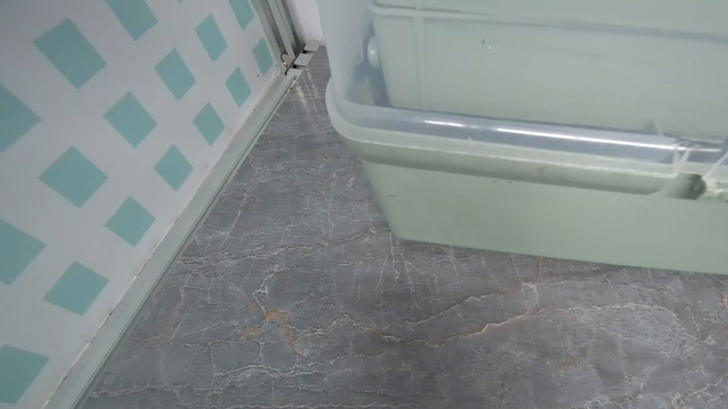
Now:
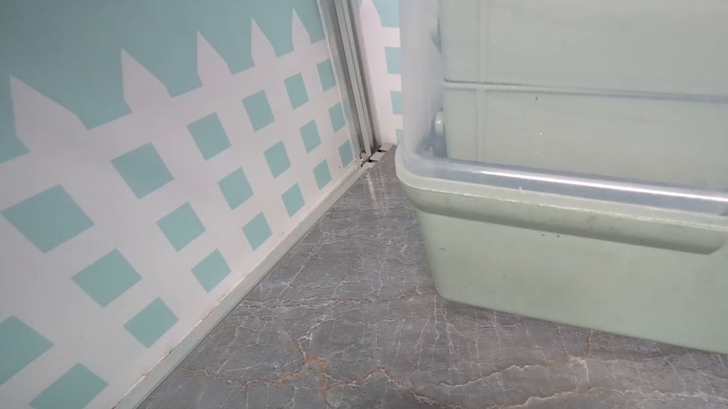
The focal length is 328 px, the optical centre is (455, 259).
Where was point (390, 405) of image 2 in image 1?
[359, 348]
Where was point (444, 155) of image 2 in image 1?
[384, 96]
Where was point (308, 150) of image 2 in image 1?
[214, 58]
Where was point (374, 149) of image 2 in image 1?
[298, 49]
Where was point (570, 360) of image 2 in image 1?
[522, 285]
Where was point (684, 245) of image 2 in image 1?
[627, 187]
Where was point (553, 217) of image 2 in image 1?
[504, 166]
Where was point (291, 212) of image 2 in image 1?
[210, 139]
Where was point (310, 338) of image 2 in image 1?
[265, 291]
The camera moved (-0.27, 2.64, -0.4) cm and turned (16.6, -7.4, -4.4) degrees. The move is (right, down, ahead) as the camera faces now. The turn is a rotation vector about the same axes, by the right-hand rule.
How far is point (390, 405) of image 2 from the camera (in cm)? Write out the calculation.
Match in image 1: (359, 348)
Lens distortion: small, but non-square pixels can throw off triangulation
Depth by eye ≈ 20.2 cm
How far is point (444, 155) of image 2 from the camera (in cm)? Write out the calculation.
Match in image 1: (384, 96)
Lens distortion: small, but non-square pixels can throw off triangulation
Depth by eye ≈ 17.3 cm
